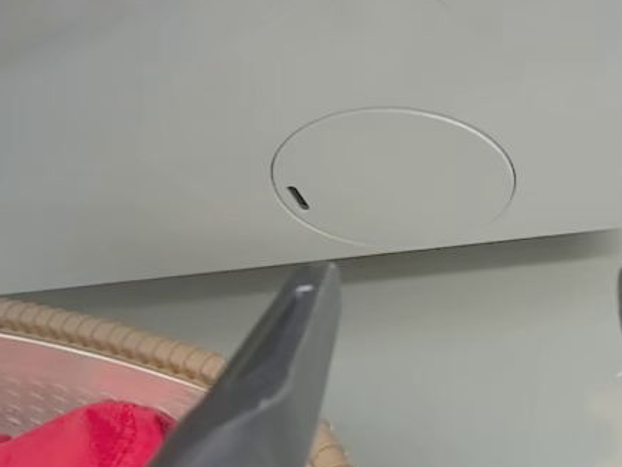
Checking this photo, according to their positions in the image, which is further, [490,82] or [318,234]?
[318,234]

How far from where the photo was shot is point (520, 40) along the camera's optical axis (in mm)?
266

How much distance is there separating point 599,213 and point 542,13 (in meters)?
0.132

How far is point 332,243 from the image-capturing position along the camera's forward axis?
397mm

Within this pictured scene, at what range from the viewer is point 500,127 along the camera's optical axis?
0.306 metres

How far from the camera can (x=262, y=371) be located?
0.305ft

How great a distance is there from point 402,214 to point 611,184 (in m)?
0.109

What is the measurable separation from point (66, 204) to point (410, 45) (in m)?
0.202

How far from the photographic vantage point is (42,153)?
0.360 meters

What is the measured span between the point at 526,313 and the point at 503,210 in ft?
0.214

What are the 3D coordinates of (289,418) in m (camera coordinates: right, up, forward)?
(-0.003, -0.024, 0.092)

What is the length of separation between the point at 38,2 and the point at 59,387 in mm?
139

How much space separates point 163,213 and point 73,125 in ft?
0.220

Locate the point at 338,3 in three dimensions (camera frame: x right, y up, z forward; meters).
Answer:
(0.011, 0.084, 0.268)

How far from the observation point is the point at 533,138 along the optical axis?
1.014ft

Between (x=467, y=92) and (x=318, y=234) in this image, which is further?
(x=318, y=234)

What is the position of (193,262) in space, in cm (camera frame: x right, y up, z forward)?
(-6.4, -1.7, 43.1)

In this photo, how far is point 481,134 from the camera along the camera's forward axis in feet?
1.023

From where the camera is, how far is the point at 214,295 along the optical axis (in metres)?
0.466

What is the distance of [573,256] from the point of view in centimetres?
38.9
